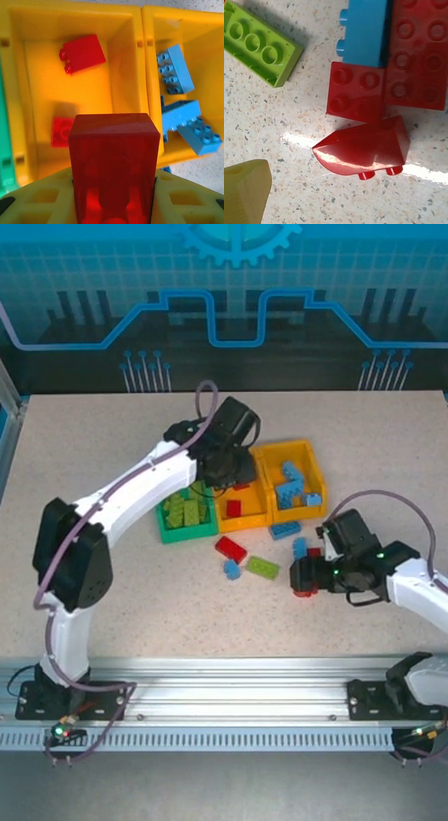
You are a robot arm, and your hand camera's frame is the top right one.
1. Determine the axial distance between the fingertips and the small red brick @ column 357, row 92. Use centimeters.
4.5
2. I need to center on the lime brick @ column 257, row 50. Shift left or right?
left
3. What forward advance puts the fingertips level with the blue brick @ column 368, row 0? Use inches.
1.9
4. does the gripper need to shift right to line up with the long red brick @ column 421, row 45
Yep.
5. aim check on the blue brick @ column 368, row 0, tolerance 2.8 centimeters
Nope.
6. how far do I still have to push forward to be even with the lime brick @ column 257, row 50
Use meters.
0.080
